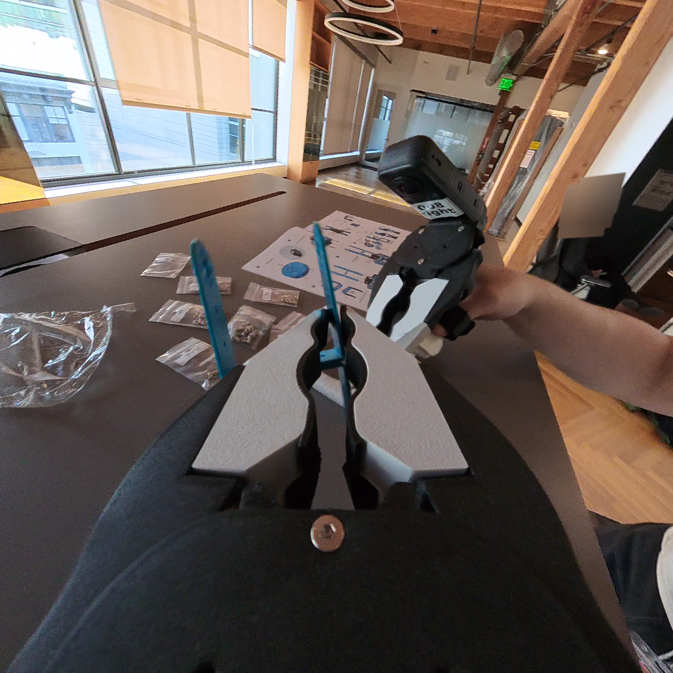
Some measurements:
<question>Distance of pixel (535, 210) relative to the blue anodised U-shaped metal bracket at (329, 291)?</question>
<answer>around 287.5 cm</answer>
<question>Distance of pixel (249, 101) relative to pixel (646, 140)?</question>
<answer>around 552.2 cm</answer>
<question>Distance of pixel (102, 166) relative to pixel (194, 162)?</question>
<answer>around 136.1 cm</answer>
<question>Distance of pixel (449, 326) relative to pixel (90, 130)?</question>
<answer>around 434.0 cm</answer>
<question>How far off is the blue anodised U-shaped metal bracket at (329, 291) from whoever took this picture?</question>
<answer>around 12.4 cm</answer>
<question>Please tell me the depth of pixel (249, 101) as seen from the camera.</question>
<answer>around 450.2 cm</answer>
